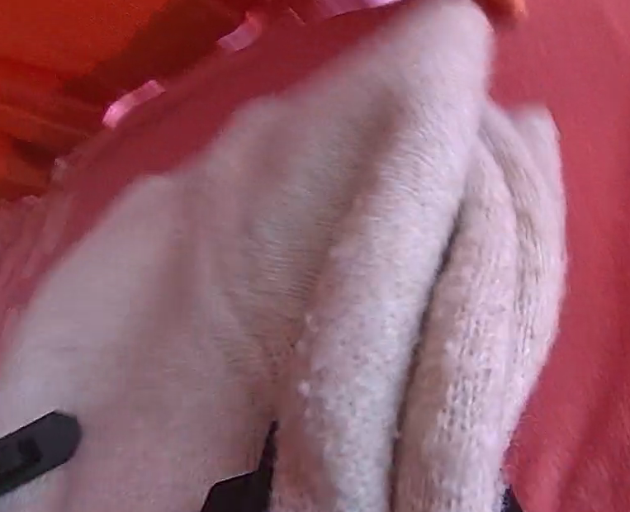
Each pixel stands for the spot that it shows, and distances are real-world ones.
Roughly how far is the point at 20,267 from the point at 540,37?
0.537 meters

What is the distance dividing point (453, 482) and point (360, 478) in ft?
0.054

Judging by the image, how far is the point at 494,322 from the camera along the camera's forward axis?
0.096 meters

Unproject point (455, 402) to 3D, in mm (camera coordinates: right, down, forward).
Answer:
(25, 26, 87)

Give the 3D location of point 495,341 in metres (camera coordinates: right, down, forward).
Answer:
(0.035, 0.016, 0.094)

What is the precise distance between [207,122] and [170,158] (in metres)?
0.039

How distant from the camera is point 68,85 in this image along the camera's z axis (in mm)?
463

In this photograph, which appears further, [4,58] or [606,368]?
[4,58]

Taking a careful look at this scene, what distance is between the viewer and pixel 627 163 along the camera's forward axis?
14.8 cm

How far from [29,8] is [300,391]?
43.6 cm

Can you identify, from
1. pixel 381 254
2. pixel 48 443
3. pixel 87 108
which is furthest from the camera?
pixel 87 108

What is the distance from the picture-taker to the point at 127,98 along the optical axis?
1.597 ft

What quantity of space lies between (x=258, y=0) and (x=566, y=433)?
0.400m

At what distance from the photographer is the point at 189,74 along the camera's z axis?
42.6cm

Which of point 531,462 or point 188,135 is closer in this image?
point 531,462

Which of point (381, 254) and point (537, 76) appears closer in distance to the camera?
point (381, 254)

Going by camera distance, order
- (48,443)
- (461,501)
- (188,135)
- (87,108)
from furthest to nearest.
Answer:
(87,108), (188,135), (48,443), (461,501)

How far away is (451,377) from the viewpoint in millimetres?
90

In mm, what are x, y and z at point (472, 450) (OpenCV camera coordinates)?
(27, 34, 81)

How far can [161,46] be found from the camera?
0.425 meters

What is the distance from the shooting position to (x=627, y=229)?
0.456 feet

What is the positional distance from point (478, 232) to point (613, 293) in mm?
60

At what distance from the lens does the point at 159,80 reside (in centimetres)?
45.7
